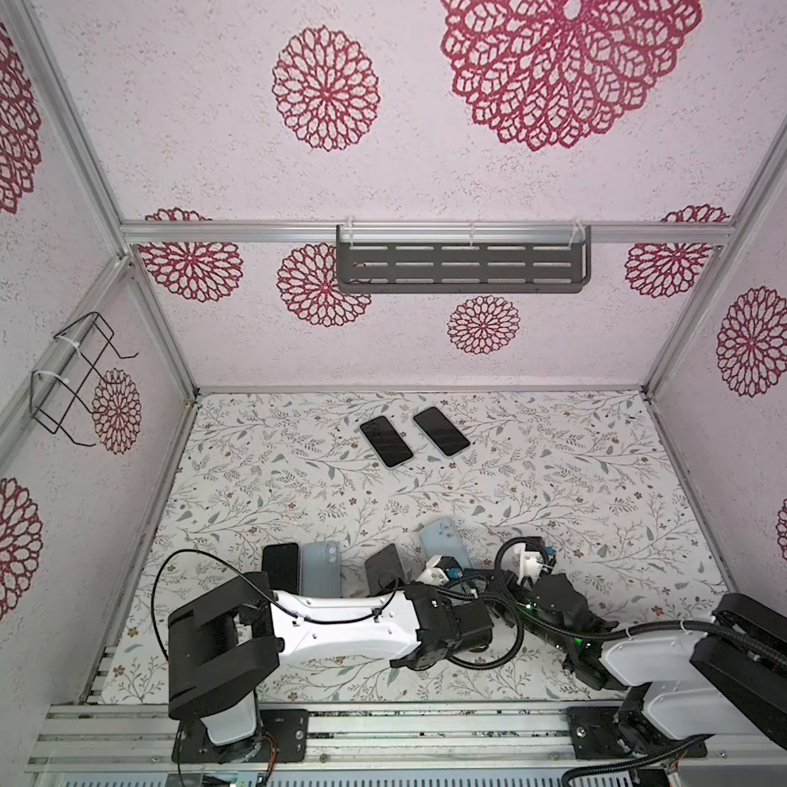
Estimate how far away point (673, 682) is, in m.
0.617
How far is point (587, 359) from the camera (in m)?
1.227
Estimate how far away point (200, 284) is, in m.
1.040
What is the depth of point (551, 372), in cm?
125.9
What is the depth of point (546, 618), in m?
0.678
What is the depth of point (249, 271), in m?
1.019
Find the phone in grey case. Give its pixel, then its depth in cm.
(391, 447), 111.9 cm
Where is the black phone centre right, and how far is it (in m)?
(443, 432), 1.145 m
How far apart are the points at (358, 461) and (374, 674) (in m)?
0.448
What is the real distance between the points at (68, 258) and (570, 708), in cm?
110.3
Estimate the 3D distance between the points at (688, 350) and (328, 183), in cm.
88.6
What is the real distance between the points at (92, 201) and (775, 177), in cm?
120.7
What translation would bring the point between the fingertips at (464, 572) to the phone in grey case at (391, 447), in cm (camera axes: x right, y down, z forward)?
-13.4, -21.5, 26.0
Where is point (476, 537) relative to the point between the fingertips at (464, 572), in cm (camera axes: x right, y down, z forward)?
4.0, -3.7, 12.1
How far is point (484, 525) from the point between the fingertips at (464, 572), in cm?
16.0
